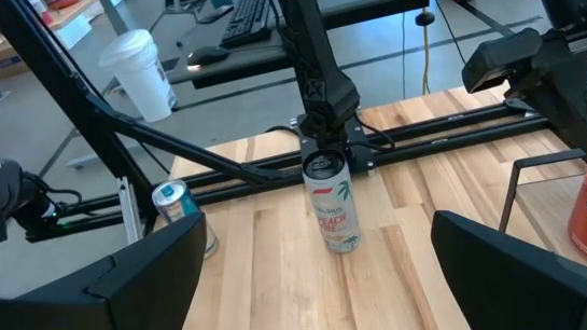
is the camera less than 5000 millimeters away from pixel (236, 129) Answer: Yes.
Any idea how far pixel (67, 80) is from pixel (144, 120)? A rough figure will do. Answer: I'd say 2491 millimeters.
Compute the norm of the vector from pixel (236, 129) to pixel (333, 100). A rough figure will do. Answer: I'd say 1946 millimeters.
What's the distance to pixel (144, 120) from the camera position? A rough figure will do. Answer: I'd say 2792 millimeters.
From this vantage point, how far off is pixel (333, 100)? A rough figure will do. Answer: 514 millimeters, roughly.
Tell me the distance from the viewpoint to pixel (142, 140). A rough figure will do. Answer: It's 555 millimeters away.
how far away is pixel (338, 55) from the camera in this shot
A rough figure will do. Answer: Roughly 2836 millimeters.
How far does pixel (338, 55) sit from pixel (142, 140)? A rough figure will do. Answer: Estimated: 2509 millimeters.
